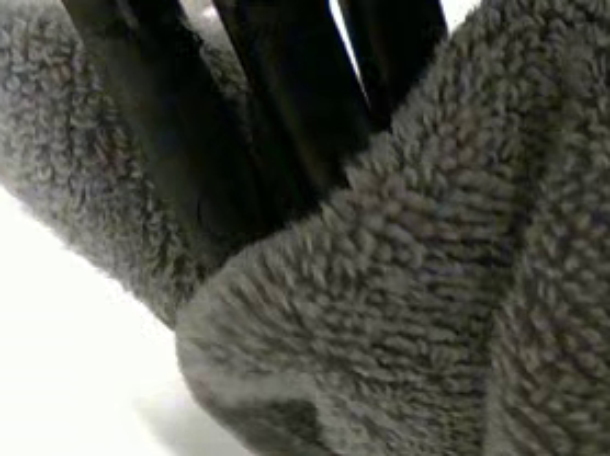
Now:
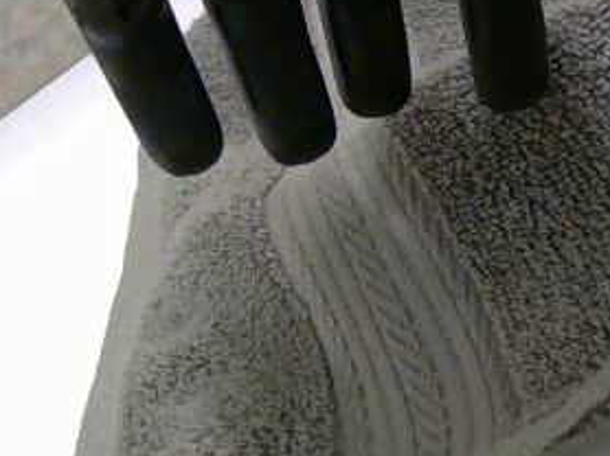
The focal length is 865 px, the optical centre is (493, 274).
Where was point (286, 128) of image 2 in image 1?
moved
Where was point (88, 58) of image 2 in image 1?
out of view
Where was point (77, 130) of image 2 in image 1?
out of view
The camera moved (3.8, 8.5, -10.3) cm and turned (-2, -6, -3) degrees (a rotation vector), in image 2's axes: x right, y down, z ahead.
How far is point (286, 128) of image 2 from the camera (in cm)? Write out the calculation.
Match in image 1: it moved, so can't triangulate
Depth by eye ≈ 14.8 cm
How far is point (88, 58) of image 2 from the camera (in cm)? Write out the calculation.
Match in image 1: out of view, so can't triangulate
Depth by eye ≈ 59.0 cm
